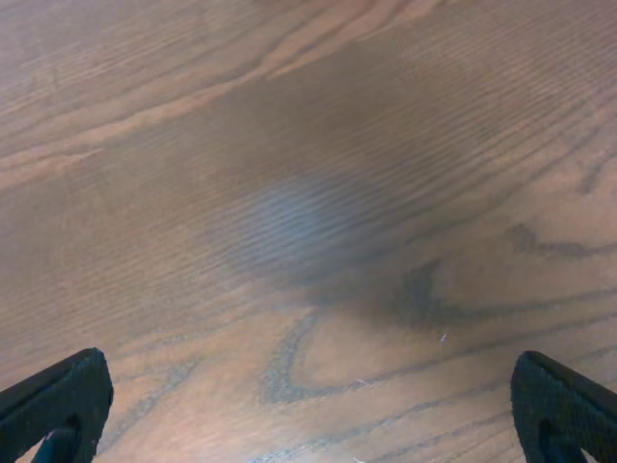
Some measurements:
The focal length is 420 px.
Of point (540, 242) and point (88, 400), the more remote from the camera is point (540, 242).
Along the camera's viewing axis, point (438, 212) is 27 cm out.
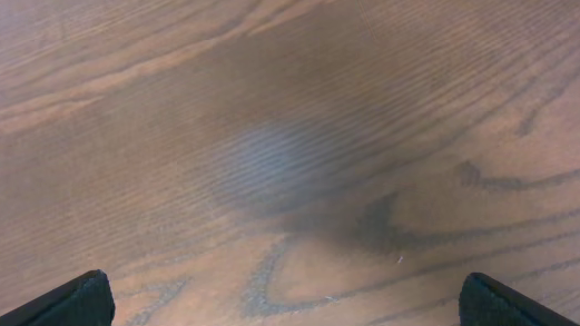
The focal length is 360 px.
Of point (90, 2) and point (574, 77), the more remote from the camera is point (90, 2).
Along the camera's viewing axis, point (72, 272) is 26 cm out.
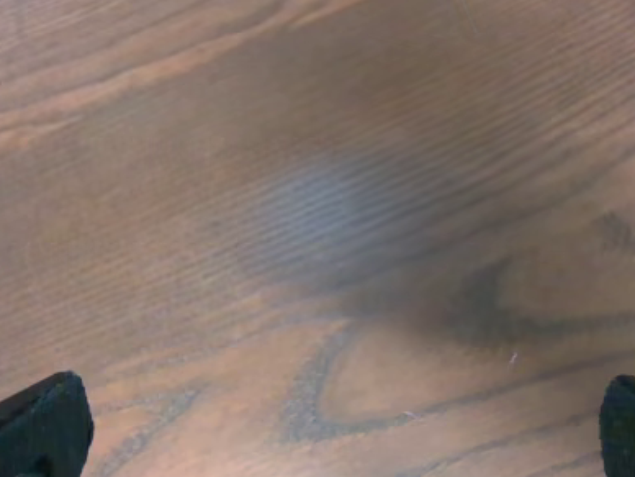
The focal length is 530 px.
Along the camera's viewing axis, point (416, 441) is 23 cm out.
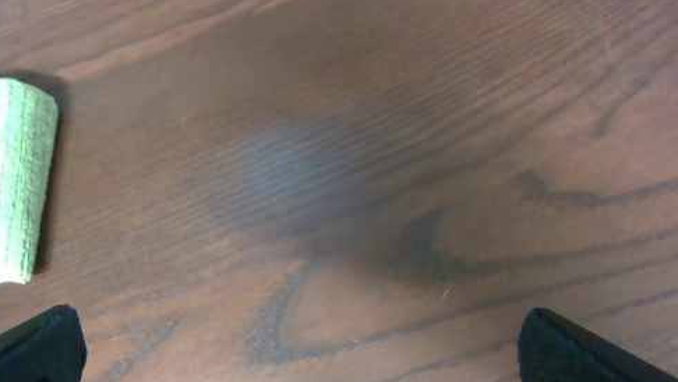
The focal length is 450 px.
Along the camera's viewing axis, point (673, 42) is 29 cm out.
